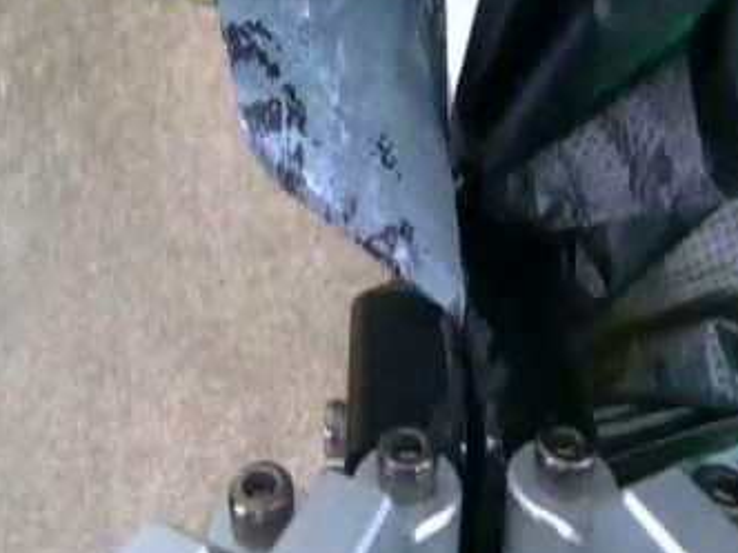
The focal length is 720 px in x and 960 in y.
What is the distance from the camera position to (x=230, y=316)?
339mm

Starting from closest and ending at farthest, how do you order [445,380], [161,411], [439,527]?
[439,527]
[445,380]
[161,411]

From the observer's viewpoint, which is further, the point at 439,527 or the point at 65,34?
the point at 65,34

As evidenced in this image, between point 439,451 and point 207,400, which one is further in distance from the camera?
point 207,400

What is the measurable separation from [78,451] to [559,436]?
0.285 metres

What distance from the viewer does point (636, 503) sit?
0.258ft

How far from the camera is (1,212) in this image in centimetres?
34.8

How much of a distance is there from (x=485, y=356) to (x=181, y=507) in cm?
24.9

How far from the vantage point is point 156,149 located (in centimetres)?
35.2

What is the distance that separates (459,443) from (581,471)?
0.060 ft

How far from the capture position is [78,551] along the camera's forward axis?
12.68 inches

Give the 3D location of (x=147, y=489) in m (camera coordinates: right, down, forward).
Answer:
(-0.100, 0.072, 0.326)

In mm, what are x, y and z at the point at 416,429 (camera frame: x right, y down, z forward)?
(6, 15, 95)

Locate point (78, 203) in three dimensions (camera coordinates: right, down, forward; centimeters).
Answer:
(-14.0, -2.7, 34.8)

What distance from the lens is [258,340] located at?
0.337 metres

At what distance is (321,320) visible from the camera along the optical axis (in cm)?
33.8

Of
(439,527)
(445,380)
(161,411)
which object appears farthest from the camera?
(161,411)

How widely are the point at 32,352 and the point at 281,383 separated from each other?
0.117 m

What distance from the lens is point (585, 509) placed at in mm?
89

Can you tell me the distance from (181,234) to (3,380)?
96 millimetres

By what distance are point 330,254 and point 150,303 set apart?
0.283 ft

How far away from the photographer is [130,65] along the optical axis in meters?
0.358
